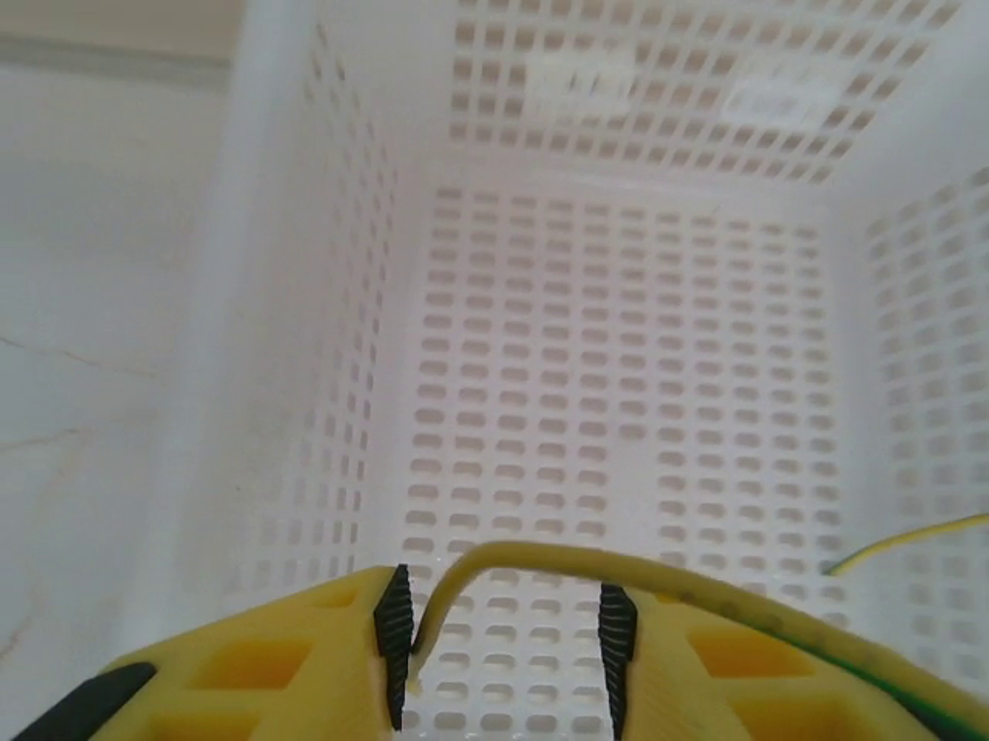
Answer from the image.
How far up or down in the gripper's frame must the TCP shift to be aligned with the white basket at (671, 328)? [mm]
down: 20
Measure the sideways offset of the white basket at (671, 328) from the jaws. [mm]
right: 69
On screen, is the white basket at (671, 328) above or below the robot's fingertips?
above
